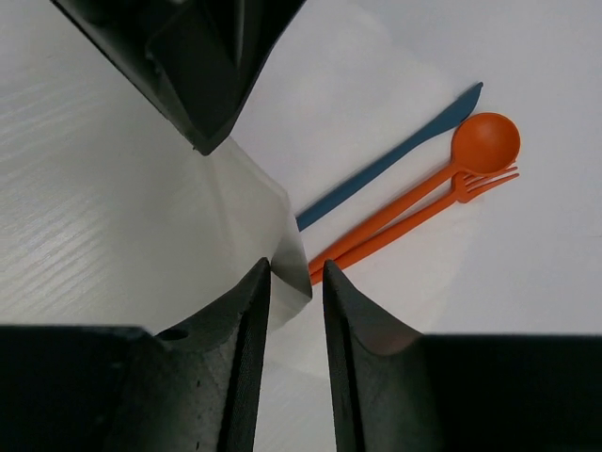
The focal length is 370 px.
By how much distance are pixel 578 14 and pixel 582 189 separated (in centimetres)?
14.5

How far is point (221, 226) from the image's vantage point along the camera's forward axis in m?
0.183

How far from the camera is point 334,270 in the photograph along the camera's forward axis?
0.134m

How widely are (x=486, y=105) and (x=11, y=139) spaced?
0.276m

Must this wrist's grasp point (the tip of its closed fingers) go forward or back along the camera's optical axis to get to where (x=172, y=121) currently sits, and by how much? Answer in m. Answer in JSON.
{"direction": "back", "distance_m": 0.051}

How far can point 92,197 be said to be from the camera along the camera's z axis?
15.9cm

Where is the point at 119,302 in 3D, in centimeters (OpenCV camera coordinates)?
(-8.3, 3.5, 16.6)

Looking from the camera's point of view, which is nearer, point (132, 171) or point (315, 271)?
point (132, 171)

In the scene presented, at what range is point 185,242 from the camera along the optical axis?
0.177 metres

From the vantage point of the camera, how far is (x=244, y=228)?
182mm

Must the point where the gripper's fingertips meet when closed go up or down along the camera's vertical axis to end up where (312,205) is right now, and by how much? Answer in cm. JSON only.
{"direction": "up", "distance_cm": 2.9}

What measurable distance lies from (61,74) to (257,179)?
9.4 cm

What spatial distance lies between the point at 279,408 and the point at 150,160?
14.7cm

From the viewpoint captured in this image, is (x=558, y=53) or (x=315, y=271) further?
(x=558, y=53)

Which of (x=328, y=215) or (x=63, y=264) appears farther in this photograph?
(x=328, y=215)

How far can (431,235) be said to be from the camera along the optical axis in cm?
24.2

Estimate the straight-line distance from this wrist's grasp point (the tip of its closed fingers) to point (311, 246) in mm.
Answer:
57

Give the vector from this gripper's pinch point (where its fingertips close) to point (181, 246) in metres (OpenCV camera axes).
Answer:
(-0.055, -0.008, 0.027)

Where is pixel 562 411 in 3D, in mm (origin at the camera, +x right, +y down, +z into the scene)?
(21, 15, 30)

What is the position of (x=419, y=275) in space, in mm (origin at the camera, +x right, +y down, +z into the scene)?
(76, 32, 239)

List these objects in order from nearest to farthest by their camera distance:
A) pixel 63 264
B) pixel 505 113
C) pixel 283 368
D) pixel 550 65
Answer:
pixel 63 264 < pixel 283 368 < pixel 505 113 < pixel 550 65

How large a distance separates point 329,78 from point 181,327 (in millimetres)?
166

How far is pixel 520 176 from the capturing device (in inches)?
10.92

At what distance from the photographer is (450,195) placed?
239 millimetres

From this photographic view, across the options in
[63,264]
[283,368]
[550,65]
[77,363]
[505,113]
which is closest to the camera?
[77,363]

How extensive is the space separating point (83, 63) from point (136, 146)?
0.039 metres

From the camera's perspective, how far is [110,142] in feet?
0.529
